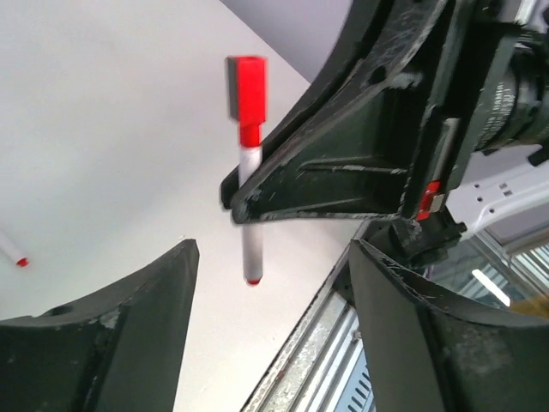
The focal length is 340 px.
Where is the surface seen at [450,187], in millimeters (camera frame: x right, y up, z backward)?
(81, 9, -154)

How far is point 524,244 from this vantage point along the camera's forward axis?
67.7cm

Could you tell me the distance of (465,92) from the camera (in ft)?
0.444

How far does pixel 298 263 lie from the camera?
0.462 metres

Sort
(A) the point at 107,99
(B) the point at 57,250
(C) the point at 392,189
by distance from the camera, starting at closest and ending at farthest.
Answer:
(C) the point at 392,189
(B) the point at 57,250
(A) the point at 107,99

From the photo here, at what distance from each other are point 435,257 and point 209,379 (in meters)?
0.301

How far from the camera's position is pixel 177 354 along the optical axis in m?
0.118

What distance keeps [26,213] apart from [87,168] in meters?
0.082

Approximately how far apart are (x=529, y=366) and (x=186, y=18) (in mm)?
718

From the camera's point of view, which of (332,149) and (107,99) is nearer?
(332,149)

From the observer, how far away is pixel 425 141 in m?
0.142

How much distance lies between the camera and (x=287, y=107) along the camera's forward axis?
62.3 cm

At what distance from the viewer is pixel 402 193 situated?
0.153m

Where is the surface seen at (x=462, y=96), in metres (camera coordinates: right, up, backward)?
(0.077, 0.046, -0.137)

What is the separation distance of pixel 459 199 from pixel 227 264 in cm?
29.6

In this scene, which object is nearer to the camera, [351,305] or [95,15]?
[351,305]

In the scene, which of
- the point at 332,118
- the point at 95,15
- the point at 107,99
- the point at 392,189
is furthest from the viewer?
the point at 95,15

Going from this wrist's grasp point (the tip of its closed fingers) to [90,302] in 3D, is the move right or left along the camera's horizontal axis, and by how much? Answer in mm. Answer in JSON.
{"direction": "left", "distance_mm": 44}

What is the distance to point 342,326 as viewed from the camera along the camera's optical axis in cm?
44.1

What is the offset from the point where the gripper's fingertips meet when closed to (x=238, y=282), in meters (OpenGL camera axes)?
(-0.045, -0.074, -0.258)

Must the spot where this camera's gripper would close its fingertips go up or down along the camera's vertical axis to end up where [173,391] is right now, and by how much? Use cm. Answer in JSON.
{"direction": "down", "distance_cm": 4.5}

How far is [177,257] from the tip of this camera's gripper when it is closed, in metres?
0.045

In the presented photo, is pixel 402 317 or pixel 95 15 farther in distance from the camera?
pixel 95 15

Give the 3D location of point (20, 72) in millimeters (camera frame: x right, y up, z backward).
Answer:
(-324, 169, -416)

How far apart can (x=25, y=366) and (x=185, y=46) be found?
24.56 inches

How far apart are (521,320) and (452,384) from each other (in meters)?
0.018

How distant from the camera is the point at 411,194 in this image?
15.3 cm
